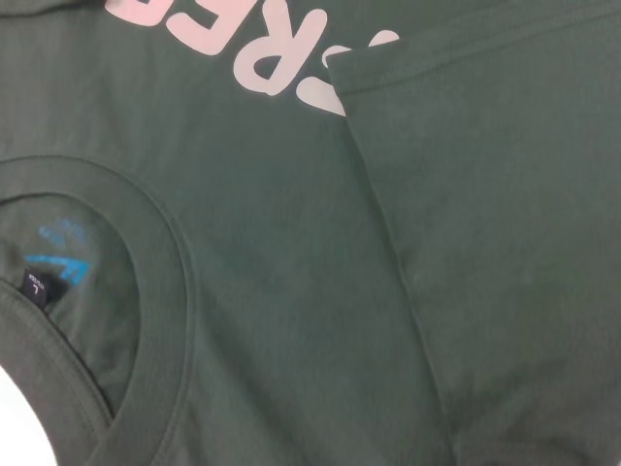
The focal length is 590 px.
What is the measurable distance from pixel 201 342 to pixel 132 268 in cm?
4.8

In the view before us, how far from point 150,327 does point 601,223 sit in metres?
0.187

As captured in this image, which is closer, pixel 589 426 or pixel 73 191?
pixel 589 426

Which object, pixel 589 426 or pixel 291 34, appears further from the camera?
pixel 291 34

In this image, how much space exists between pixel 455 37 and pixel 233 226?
0.436 feet

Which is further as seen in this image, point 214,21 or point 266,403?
point 214,21

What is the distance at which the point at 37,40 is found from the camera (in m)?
0.316

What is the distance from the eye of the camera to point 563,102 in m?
0.251

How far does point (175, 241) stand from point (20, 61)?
142 millimetres

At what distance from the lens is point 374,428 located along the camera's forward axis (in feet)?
0.729

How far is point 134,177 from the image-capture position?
27.7 cm

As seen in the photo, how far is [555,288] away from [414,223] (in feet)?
0.194

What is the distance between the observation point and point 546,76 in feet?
0.842

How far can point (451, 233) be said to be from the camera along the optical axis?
240 mm

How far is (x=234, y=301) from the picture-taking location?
248 millimetres

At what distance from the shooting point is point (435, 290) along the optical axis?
0.767 ft

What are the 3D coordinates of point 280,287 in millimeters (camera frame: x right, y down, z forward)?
(-15, 22, 246)

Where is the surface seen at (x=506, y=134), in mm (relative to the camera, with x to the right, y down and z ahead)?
(81, -43, 251)

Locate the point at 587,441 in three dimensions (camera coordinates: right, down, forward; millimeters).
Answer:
(96, 73, 210)

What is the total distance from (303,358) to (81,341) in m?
0.098

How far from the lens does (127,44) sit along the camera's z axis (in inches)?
11.99
